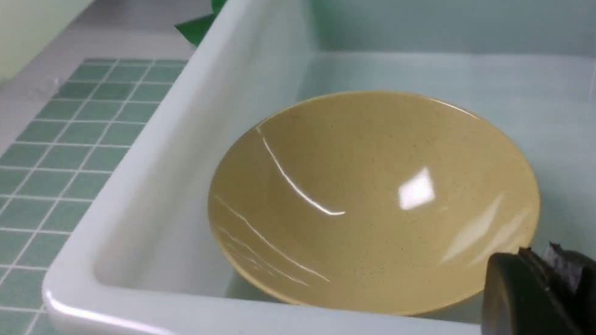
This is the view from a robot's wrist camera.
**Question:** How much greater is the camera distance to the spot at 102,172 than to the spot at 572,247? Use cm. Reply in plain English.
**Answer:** It's 15 cm deeper.

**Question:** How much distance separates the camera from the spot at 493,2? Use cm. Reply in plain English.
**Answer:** It's about 61 cm away.

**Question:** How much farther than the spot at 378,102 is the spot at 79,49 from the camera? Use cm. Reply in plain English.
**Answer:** Roughly 33 cm.

